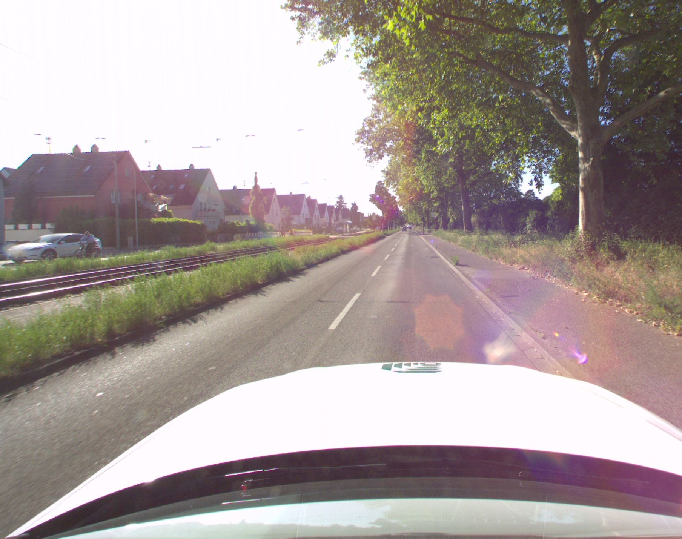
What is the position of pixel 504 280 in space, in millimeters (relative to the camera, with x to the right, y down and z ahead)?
(4332, 302, 9096)

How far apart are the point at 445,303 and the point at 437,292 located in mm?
1387

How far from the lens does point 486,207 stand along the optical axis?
50897 mm

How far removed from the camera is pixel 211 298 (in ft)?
27.2

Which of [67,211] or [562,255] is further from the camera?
[67,211]

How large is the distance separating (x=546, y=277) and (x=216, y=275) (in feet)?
27.5

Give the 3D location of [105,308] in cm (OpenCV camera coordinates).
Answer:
(-381, 57, 706)

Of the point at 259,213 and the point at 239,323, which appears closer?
the point at 239,323

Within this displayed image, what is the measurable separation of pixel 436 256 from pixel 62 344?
16.2m

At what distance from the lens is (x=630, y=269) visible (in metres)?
6.74

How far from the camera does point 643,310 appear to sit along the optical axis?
478 centimetres

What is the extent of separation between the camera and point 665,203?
11834mm

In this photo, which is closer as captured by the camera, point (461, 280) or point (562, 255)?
point (562, 255)

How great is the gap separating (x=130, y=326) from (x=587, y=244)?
942 cm

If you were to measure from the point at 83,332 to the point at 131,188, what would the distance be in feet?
145

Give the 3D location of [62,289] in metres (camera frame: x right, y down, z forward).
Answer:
(-8.23, 0.48, 13.08)

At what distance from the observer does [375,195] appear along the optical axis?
7284 cm

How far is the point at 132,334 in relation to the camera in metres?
6.17

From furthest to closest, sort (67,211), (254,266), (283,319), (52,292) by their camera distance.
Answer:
(67,211) → (52,292) → (254,266) → (283,319)

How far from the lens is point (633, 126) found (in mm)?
11564

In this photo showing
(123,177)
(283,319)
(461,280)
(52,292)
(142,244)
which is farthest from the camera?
(123,177)

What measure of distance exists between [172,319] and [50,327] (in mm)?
1583

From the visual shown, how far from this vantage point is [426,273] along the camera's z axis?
12.0 meters
